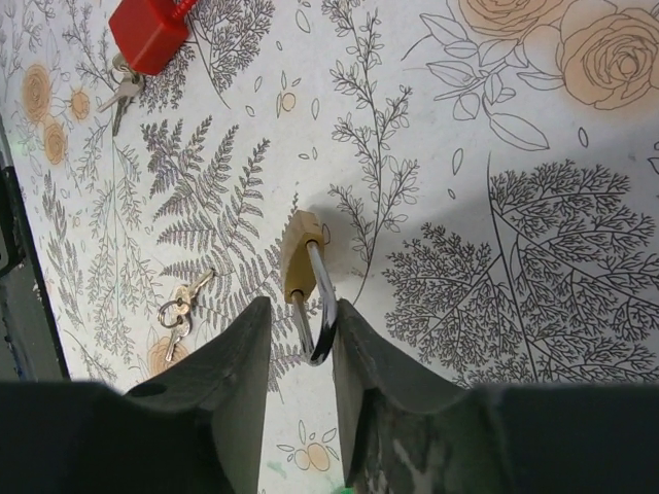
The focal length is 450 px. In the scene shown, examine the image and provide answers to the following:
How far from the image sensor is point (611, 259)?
0.446 ft

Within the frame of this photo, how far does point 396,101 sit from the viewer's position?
0.542 ft

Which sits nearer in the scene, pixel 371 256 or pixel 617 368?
pixel 617 368

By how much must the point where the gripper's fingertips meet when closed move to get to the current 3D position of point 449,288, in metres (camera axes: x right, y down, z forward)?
(0.052, -0.005, 0.013)

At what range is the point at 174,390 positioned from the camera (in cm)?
7.1

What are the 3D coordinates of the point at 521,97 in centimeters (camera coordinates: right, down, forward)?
(6.1, -4.7, 14.4)

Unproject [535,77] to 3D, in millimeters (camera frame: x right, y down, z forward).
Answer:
(64, -53, 142)

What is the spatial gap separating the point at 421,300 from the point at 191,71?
0.16 m

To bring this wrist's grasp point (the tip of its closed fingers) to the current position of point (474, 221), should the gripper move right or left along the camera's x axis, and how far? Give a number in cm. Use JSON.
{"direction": "right", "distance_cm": 5.9}

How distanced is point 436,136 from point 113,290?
0.21 meters

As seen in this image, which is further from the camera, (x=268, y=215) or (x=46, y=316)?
(x=46, y=316)

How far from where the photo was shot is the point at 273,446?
21.1 cm

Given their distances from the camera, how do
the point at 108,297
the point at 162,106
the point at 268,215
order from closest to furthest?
the point at 268,215, the point at 162,106, the point at 108,297

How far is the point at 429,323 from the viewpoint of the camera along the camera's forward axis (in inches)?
6.54

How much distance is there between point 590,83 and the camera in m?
0.14

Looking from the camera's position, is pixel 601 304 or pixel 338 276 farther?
pixel 338 276

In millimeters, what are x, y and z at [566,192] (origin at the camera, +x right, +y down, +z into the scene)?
(73, -17, 140)

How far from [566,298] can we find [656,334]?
0.02m

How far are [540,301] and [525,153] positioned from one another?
47mm

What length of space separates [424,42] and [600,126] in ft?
0.21

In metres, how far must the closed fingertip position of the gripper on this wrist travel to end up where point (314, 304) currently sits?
0.04

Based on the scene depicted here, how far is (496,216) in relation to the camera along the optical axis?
0.15 metres

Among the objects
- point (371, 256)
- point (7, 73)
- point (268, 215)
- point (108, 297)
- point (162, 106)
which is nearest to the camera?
point (371, 256)

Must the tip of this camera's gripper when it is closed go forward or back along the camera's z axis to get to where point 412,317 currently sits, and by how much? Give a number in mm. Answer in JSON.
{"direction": "forward", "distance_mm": 20}

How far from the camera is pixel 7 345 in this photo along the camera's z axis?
34.2 cm

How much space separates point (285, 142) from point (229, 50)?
5.4cm

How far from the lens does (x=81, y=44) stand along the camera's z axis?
10.33 inches
